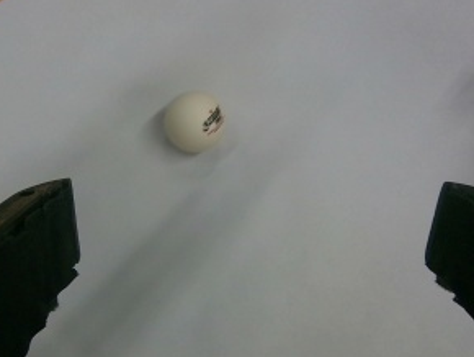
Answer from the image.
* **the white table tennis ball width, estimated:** 4 cm.
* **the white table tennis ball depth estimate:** 22 cm.
